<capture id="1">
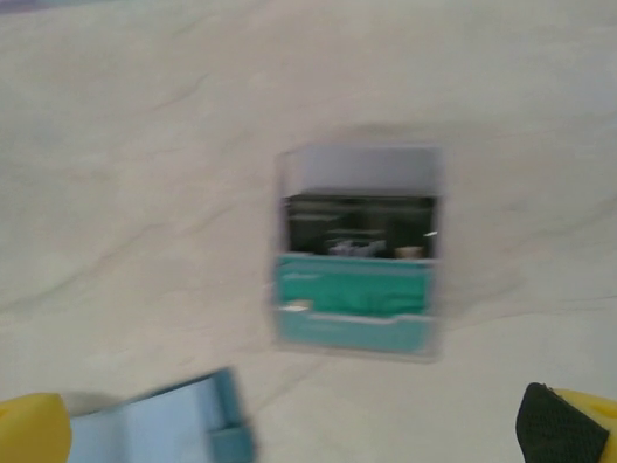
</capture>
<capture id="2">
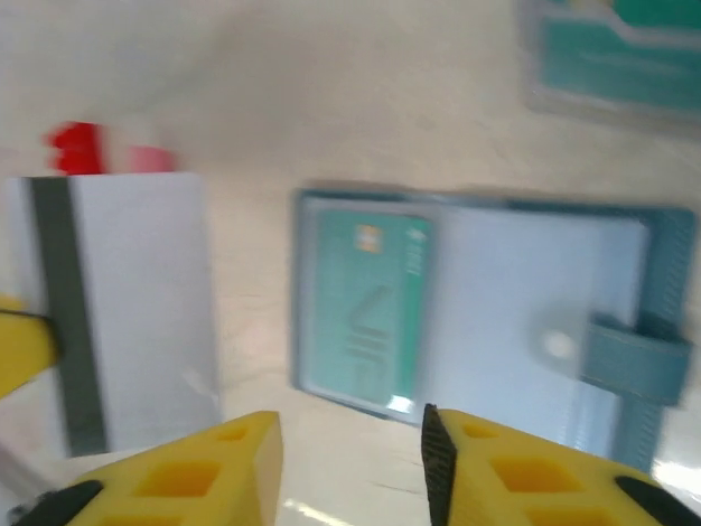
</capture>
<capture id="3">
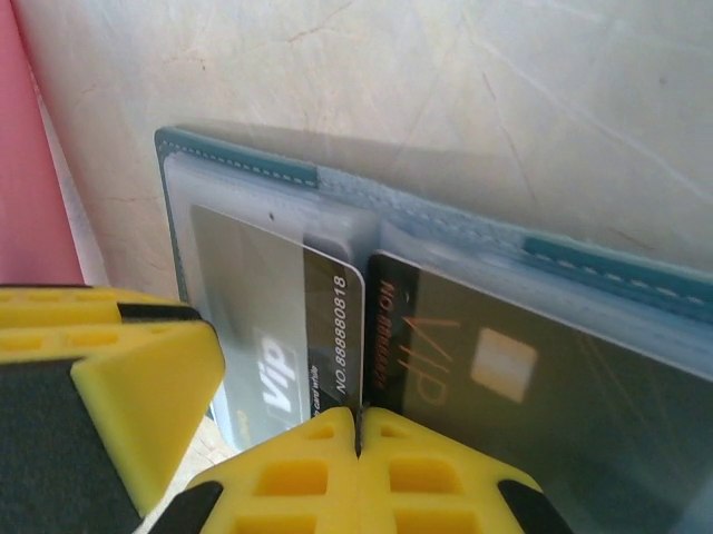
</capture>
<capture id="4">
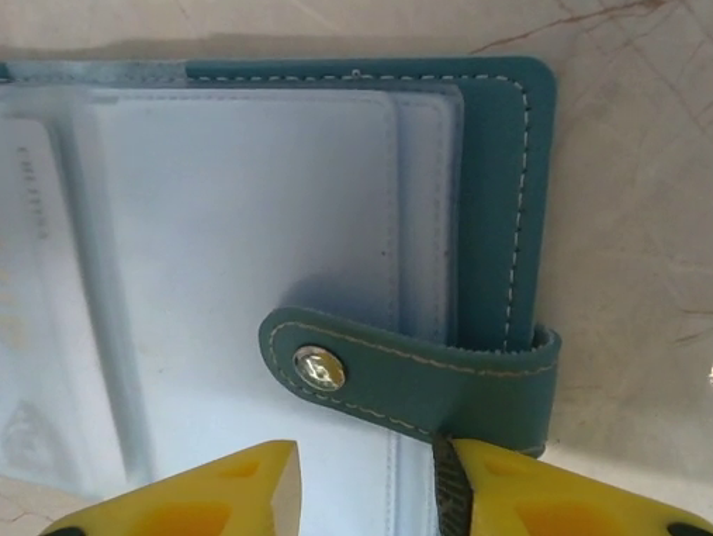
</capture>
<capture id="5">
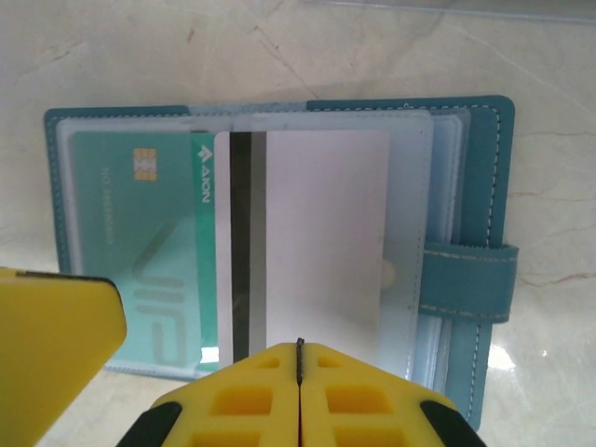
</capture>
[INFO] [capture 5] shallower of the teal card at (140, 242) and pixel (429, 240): pixel (429, 240)
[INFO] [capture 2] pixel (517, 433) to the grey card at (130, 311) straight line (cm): 10.8
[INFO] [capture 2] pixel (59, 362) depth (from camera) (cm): 12.9
